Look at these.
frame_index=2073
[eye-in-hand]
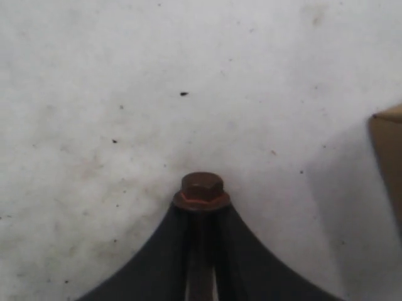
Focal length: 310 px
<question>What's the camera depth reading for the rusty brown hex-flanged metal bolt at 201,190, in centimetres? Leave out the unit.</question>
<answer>10.5</answer>
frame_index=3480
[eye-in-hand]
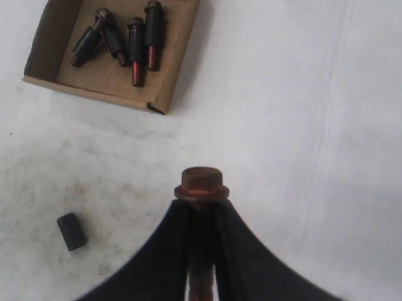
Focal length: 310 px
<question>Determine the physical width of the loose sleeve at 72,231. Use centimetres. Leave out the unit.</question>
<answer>2.0</answer>
